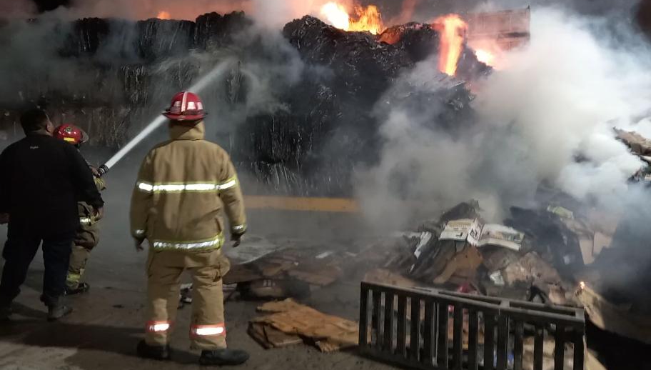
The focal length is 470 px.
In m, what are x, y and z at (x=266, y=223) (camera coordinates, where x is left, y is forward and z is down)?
(1.16, 9.26, 0.76)

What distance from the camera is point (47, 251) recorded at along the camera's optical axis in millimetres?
4005

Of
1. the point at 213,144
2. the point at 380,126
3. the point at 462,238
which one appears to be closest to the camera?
the point at 213,144

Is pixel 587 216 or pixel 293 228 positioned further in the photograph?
pixel 293 228

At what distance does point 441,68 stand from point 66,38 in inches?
339

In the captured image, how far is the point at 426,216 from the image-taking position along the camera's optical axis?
7920 millimetres

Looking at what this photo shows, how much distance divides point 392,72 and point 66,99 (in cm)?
740

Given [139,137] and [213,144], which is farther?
[139,137]

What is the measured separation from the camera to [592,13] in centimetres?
1156

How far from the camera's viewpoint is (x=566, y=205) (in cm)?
587

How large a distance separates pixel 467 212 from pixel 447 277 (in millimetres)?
1494

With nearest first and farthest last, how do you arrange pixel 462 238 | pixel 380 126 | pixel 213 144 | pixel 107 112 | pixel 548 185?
pixel 213 144 < pixel 462 238 < pixel 548 185 < pixel 380 126 < pixel 107 112

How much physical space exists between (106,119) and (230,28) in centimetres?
338

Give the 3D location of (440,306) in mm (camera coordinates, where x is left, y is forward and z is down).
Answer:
(-782, 3176, 824)

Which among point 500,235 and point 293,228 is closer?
point 500,235

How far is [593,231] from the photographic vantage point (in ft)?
17.3

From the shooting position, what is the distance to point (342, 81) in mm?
9134

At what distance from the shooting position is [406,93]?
8.75 m

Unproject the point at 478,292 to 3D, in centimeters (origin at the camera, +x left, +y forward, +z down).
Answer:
(-154, 467, 108)

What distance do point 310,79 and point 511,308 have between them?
7.11 meters

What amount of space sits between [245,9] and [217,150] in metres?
10.5

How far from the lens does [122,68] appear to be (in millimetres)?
10472

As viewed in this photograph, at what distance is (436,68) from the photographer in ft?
30.8
